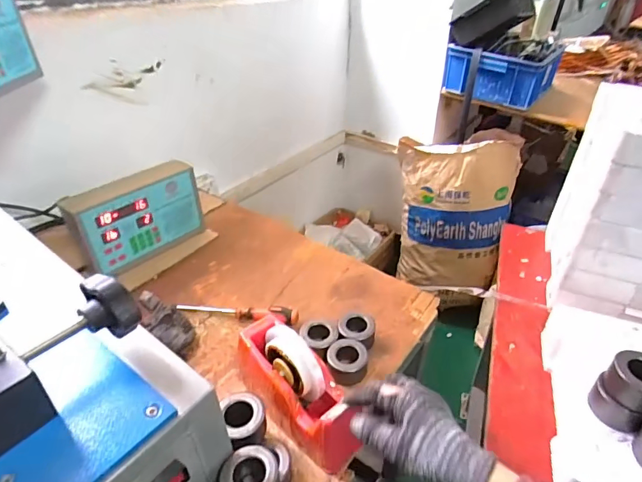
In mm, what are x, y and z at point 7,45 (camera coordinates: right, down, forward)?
(-497, -312, 742)

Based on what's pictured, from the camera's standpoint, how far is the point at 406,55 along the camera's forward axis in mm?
1444

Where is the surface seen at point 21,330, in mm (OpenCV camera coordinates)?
(-301, 90, 468)

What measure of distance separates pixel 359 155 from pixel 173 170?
1.015 meters

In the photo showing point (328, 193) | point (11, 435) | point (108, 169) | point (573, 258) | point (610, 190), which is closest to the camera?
point (11, 435)

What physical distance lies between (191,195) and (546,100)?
3.678 feet

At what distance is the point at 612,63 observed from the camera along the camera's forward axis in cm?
148.4

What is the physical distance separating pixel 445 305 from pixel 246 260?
35.99 inches

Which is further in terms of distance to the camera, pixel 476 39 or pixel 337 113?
pixel 337 113

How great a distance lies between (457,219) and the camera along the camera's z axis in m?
1.389

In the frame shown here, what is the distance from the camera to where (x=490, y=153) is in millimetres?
1305

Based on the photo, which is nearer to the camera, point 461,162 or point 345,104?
point 461,162

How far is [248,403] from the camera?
54.5 centimetres

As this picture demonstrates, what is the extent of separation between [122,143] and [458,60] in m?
0.998

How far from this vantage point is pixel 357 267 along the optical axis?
0.851 metres

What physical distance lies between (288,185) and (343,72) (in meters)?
0.470

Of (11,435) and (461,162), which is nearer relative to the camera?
(11,435)

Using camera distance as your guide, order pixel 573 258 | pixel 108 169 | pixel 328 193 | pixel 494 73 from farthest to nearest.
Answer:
pixel 328 193, pixel 494 73, pixel 108 169, pixel 573 258

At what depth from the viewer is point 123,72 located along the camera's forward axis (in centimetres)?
99.3

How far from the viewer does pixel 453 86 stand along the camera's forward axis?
137.3cm

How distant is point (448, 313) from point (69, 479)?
1.369 meters

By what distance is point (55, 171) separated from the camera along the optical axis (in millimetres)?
976

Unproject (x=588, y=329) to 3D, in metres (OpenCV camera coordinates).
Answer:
(0.376, 0.124, 0.570)
